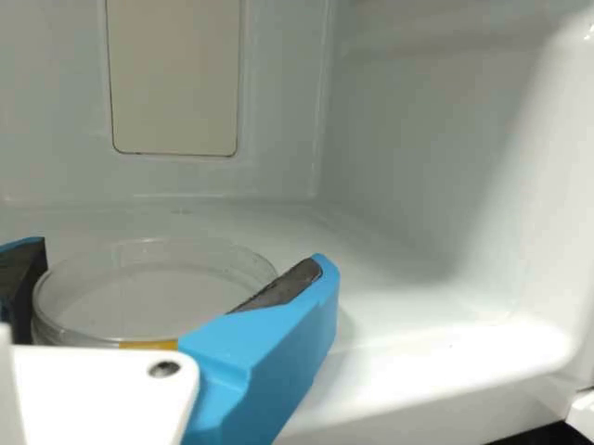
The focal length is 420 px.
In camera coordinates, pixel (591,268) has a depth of 15 cm.
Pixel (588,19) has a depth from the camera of 15 cm.
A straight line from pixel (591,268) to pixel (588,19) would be 9 cm long.
